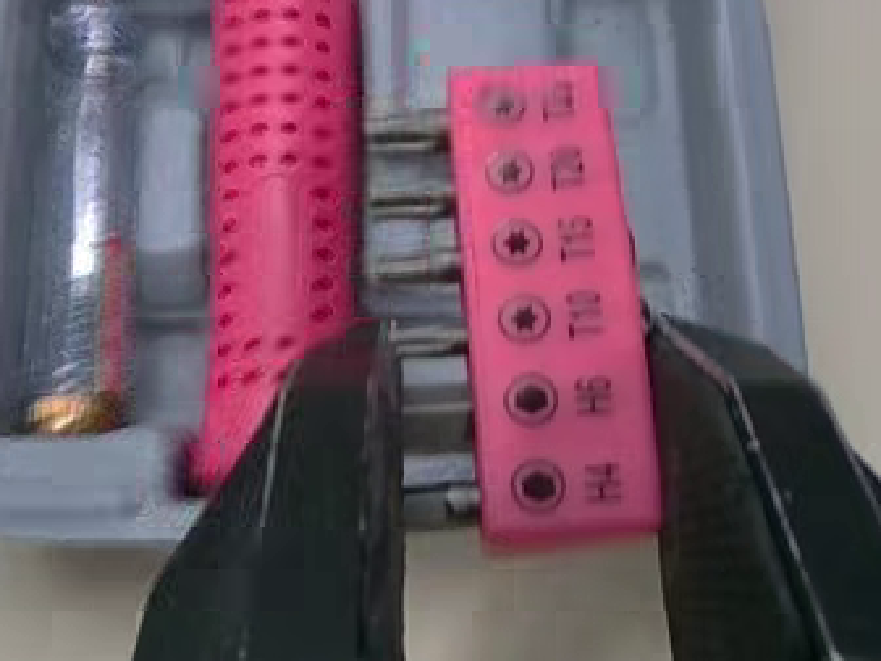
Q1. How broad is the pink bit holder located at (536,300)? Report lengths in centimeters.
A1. 1.7

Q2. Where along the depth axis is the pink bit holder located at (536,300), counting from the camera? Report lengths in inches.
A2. 3.9

